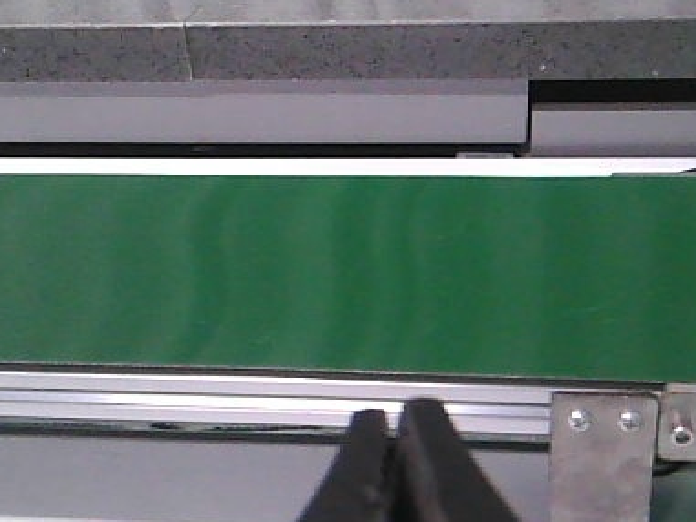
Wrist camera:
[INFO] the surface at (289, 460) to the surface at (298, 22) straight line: 304 millimetres
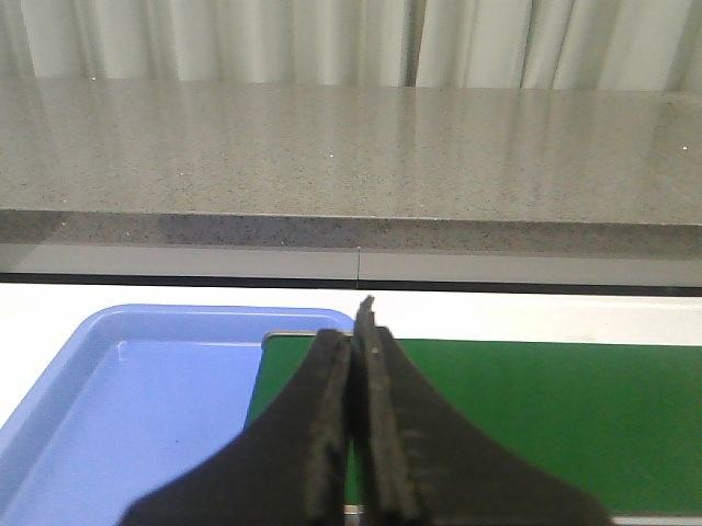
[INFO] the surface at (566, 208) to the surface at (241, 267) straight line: 370 millimetres
